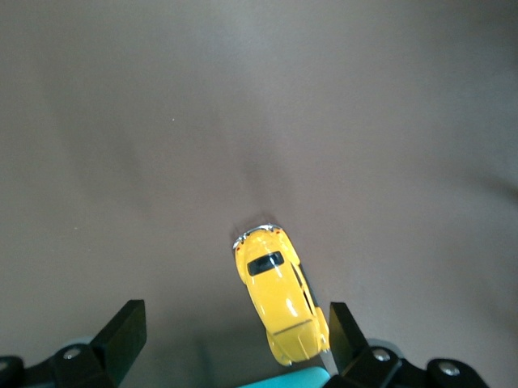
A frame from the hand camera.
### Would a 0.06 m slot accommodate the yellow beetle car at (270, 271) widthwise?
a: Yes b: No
a: Yes

